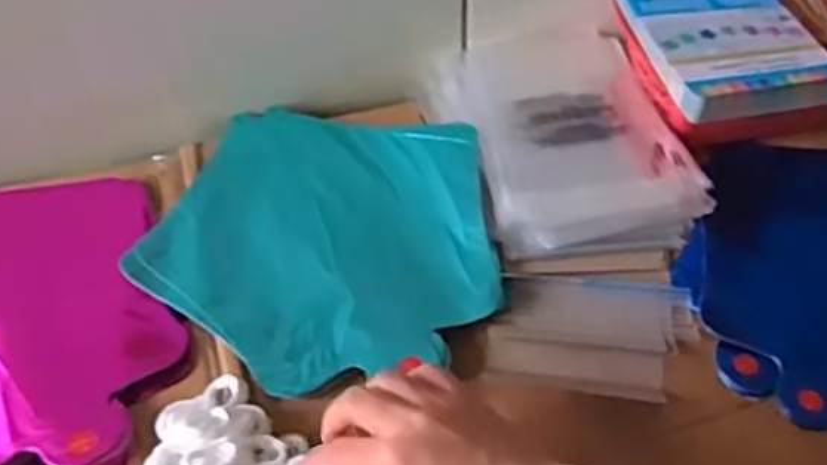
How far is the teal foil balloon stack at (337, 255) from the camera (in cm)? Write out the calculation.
Edges: (121, 260), (500, 260)
Real size ≈ 25.7 cm
Size in the image = 500 - 121 = 379 px
Focal length ≈ 870 px
Depth = focal length * real size / size in the image = 870 * 25.7 / 379 = 59.0 cm
